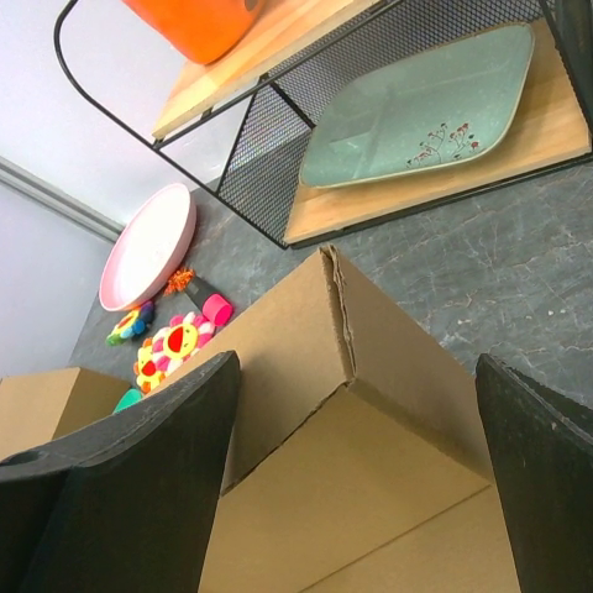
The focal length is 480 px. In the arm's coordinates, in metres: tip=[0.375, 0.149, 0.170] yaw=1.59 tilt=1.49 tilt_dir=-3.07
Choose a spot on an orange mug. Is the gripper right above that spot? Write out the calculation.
Orange mug: pixel (201, 27)
Going straight down, the gripper lands at: (359, 365)
Error right in the picture ≈ -0.105 m
Error up in the picture ≈ 0.271 m
Picture right, in the arm's axes = (cos(yaw), sin(yaw)) = (cos(1.59), sin(1.59)) = (-0.019, 1.000)
Picture up, in the arm's axes = (-sin(yaw), cos(yaw)) = (-1.000, -0.019)
Move = error right * picture right + error up * picture up = -0.105 * (-0.019, 1.000) + 0.271 * (-1.000, -0.019) = (-0.269, -0.110) m
Goal = tip + move = (0.375, 0.149) + (-0.269, -0.110) = (0.106, 0.039) m
Length of the move = sqrt((-0.269)^2 + (-0.110)^2) = 0.291 m
Lined up (within 0.02 m)? 0.291 >= 0.02, so no
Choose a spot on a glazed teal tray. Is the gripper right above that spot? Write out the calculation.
Glazed teal tray: pixel (437, 108)
Going straight down, the gripper lands at: (359, 365)
Error right in the picture ≈ -0.009 m, after correcting for the viewing angle (in raw pixels, the point is right of the landing spot)
Error up in the picture ≈ 0.291 m
Picture right, in the arm's axes = (cos(yaw), sin(yaw)) = (cos(1.59), sin(1.59)) = (-0.019, 1.000)
Picture up, in the arm's axes = (-sin(yaw), cos(yaw)) = (-1.000, -0.019)
Move = error right * picture right + error up * picture up = -0.009 * (-0.019, 1.000) + 0.291 * (-1.000, -0.019) = (-0.291, -0.015) m
Goal = tip + move = (0.375, 0.149) + (-0.291, -0.015) = (0.084, 0.134) m
Length of the move = sqrt((-0.291)^2 + (-0.015)^2) = 0.291 m
Lined up (within 0.02 m)? 0.291 >= 0.02, so no
